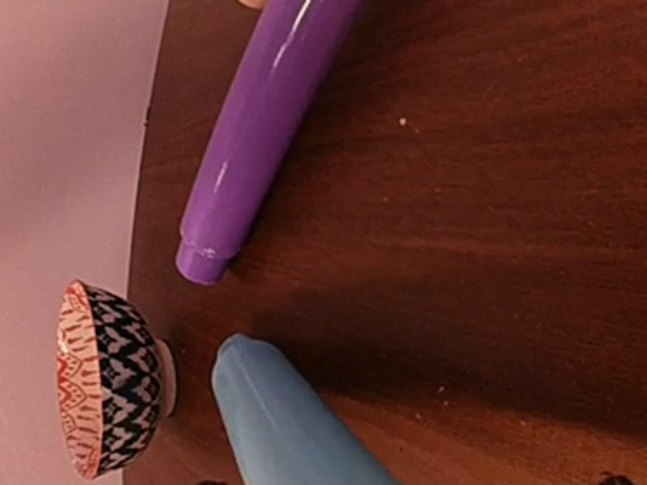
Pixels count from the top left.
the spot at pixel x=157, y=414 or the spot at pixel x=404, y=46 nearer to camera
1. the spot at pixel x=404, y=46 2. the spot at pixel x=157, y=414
1
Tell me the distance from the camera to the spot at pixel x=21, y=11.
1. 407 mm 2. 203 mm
1
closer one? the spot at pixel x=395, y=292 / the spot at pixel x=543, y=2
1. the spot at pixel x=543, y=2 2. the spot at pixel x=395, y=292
1
